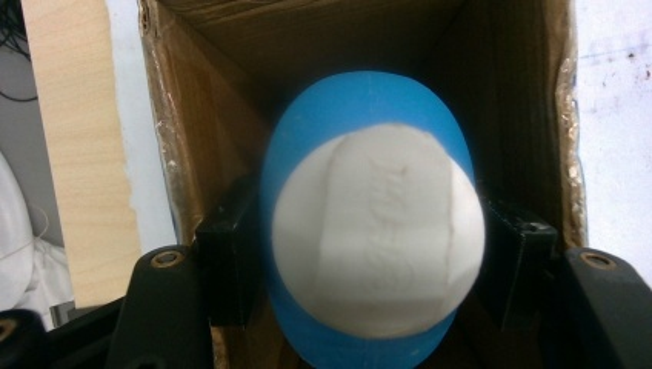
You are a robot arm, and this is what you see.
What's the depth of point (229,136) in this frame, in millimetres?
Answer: About 122mm.
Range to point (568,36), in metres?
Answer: Roughly 0.076m.
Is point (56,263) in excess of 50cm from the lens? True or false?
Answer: True.
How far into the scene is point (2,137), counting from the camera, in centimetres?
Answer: Approximately 101.7cm.
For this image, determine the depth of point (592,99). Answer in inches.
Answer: I'd say 8.9in.
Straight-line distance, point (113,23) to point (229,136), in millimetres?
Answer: About 221mm, straight-line.
